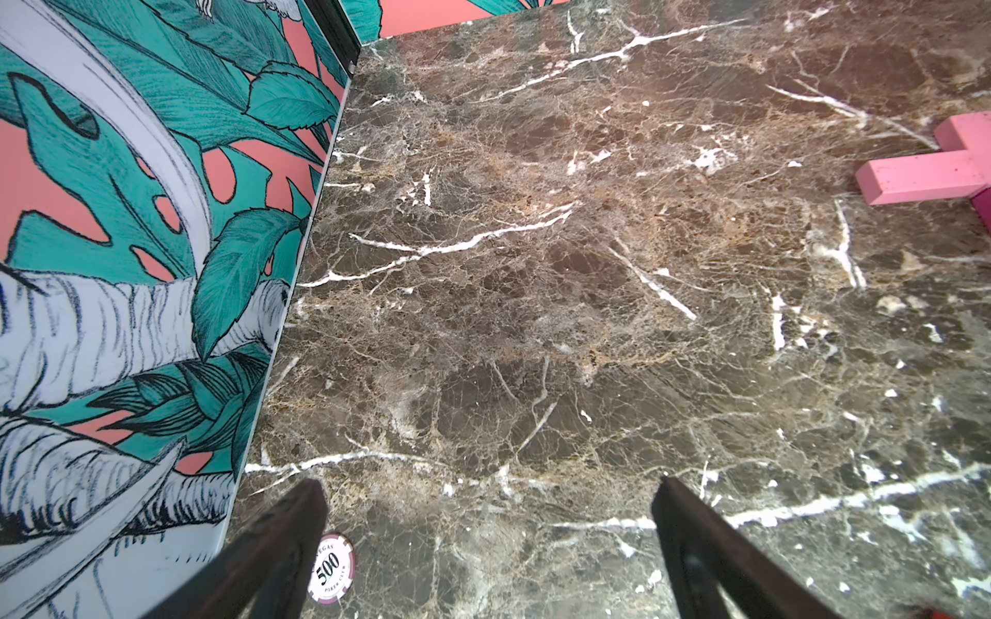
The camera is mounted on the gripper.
Query: How far must I push the gripper forward so the fingertips line up with the poker chip at (332, 576)? I need it in centimetres. Reply in plain English.
Result: I'd say 7.7cm.
Query: gripper to the poker chip at (332, 576): go left or go right? Reply in plain English.
Result: Left, as far as I can tell.
Query: Up or down, in the image from the gripper's camera, to point the fingers at the poker chip at (332, 576)? Reply in plain English.
Result: Camera frame says down.
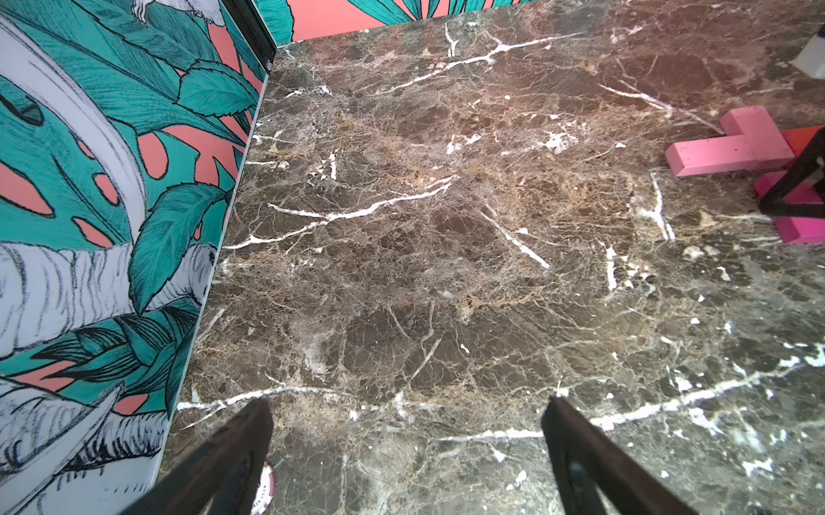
Query: How far must I push the gripper forward so the fingertips line up with the pink block at (714, 154)? I need it in centimetres. Reply in plain English.
Result: I'd say 22.0cm.
Query: gripper to the pink block at (714, 154): go left or go right? Reply in plain English.
Result: Right, as far as I can tell.
Query: Up or down, in the image from the gripper's camera, to point the fingers at the pink block at (714, 154)? Reply in plain English.
Result: Camera frame says up.
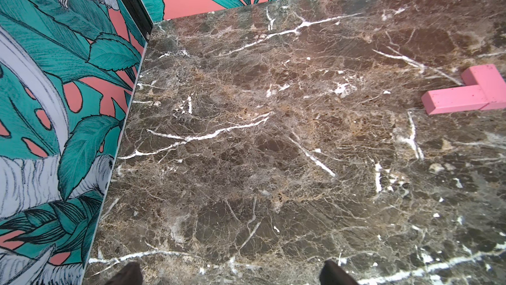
Query: How far must I push the gripper forward so the fingertips line up with the pink block at (442, 97)? I need it in centimetres. Reply in plain English.
Result: I'd say 21.1cm.
Query: gripper to the pink block at (442, 97): go left or go right? Reply in plain English.
Result: Right, as far as I can tell.
Query: Up or down, in the image from the gripper's camera, to point the fingers at the pink block at (442, 97)? Reply in plain English.
Result: Camera frame says up.
